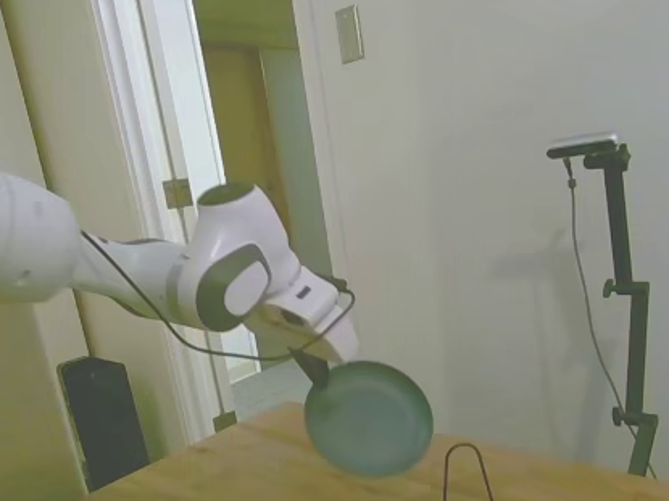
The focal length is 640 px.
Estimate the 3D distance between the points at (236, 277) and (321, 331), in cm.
14.1
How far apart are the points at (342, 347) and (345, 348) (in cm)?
0.7
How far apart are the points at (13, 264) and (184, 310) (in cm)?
21.7
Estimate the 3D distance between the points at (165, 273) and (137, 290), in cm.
5.0
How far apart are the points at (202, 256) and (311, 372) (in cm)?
29.4
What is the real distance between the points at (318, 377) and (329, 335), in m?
0.15
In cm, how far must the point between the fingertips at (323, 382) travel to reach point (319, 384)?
1.9
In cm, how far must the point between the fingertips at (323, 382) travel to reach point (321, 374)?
3.1
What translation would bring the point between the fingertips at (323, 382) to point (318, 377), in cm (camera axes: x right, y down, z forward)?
-0.4, -1.0, -3.2
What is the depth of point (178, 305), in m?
0.70
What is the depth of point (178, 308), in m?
0.71
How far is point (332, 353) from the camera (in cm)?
83.2
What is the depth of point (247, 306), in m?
0.73
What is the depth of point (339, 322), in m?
0.81
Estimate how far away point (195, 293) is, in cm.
68.7
